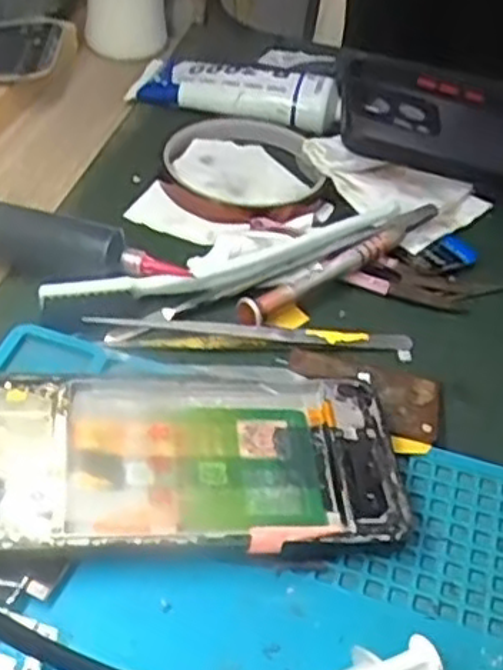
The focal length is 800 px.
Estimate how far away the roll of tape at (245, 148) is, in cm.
41.5
